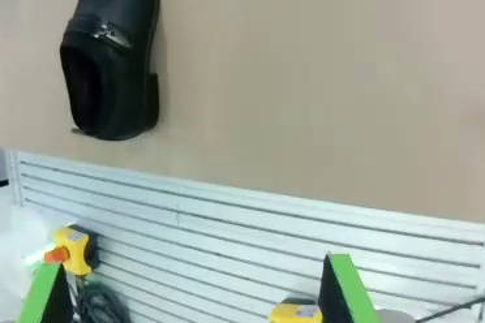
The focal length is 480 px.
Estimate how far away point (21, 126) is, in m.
0.770
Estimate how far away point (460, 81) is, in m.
0.359
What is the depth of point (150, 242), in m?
0.831
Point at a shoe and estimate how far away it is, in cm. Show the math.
Pixel: (107, 39)
Endpoints: (68, 27), (154, 27)
Apparent size = 154 − 68 = 86 px
Actual size ≈ 9.7 cm
Depth = focal length × actual size ÷ apparent size = 480 × 9.7 ÷ 86 = 54.1 cm
